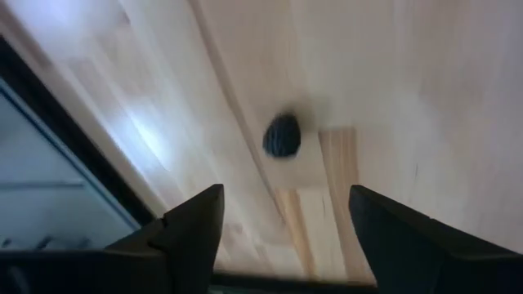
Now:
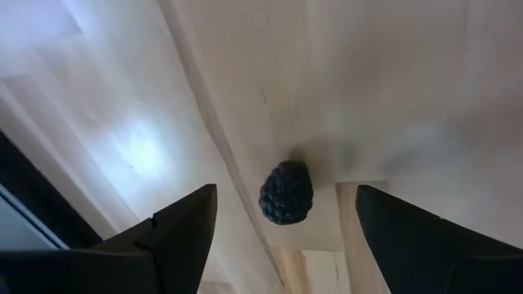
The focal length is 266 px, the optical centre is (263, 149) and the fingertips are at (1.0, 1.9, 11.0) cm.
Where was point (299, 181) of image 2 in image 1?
[291, 127]
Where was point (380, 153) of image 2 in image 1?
[350, 104]
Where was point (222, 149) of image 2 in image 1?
[234, 109]
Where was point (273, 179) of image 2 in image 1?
[272, 128]
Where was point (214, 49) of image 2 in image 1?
[228, 33]
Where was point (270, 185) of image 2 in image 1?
[271, 131]
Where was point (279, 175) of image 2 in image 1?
[276, 125]
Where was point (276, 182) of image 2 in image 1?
[275, 128]
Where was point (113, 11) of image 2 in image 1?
[155, 9]
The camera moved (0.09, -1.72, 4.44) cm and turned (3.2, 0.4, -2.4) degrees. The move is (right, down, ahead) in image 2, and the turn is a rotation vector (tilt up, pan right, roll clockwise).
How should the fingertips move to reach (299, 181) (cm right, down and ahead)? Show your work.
Same point in image 1: (291, 127)
Lens distortion: small
With the camera's turn undone = (291, 127) rotated by (-3.2, -0.4, 2.4) degrees = (290, 143)
Disparity in y = 143 − 181 = -38 px
Pixels from centre = 143 − 149 = -6 px
Depth = (focal length × move down − pixels from centre × move ahead) ÷ disparity = (266 × (-1.72) − (-6) × 4.44) ÷ (-38) = (-457.52 − (-26.64)) ÷ (-38) = -430.88 ÷ (-38) = 11.3 cm
Right of the camera = (x − centre x) × depth ÷ focal length = (299 − 263) × 11.3 ÷ 266 = 1.5 cm
Down from the camera = (y − centre y) × depth ÷ focal length = (181 − 149) × 11.3 ÷ 266 = 1.4 cm
Offset = (right, down, depth) − fingertips = (1.5, 1.4, 11.3) − (1.0, 1.9, 11.0) = (0.5, -0.5, 0.3) cm
Is that point where the fingertips would close? maybe
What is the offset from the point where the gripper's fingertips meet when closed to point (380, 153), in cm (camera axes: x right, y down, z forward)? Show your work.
Same point in image 1: (350, 104)
Lens distortion: small
With the camera's turn undone = (350, 104) rotated by (-3.2, -0.4, 2.4) degrees = (349, 123)
Disparity in x = 349 − 380 = -31 px
Pixels from centre = 349 − 263 = 86 px
Depth = (focal length × move right − pixels from centre × move ahead) ÷ disparity = (266 × 0.09 − 86 × 4.44) ÷ (-31) = (23.94 − 381.84) ÷ (-31) = -357.9 ÷ (-31) = 11.5 cm
Right of the camera = (x − centre x) × depth ÷ focal length = (380 − 263) × 11.5 ÷ 266 = 5.1 cm
Down from the camera = (y − centre y) × depth ÷ focal length = (153 − 149) × 11.5 ÷ 266 = 0.2 cm
Offset = (right, down, depth) − fingertips = (5.1, 0.2, 11.5) − (1.0, 1.9, 11.0) = (4.1, -1.7, 0.5) cm
Is that point where the fingertips would close? maybe
